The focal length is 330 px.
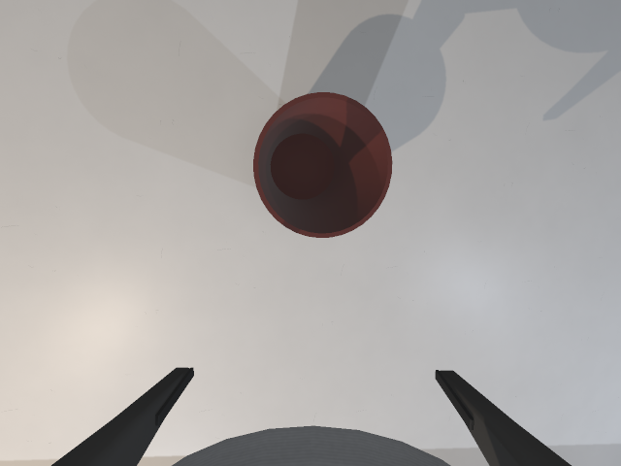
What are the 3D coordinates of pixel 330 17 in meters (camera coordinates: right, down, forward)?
(0.016, -0.175, 0.265)

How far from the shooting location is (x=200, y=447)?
32.0cm

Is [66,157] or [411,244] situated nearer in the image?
[66,157]

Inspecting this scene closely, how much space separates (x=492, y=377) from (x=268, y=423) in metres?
0.258

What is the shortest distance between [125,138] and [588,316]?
51.9 cm

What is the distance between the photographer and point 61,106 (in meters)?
0.241

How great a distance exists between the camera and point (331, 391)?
0.337m

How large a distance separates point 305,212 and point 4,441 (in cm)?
32.9

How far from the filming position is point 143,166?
260 mm

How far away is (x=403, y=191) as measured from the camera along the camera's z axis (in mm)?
307

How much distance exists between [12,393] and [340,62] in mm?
394

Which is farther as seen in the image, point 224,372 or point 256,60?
point 224,372

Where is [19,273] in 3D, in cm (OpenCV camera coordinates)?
(-23.1, 3.2, 25.8)

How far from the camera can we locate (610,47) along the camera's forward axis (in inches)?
12.54

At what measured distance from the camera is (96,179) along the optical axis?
0.255 metres

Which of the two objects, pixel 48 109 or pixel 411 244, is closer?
pixel 48 109

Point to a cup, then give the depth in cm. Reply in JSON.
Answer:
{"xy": [322, 165], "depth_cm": 28.4}

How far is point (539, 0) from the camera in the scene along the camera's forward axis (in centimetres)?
29.5
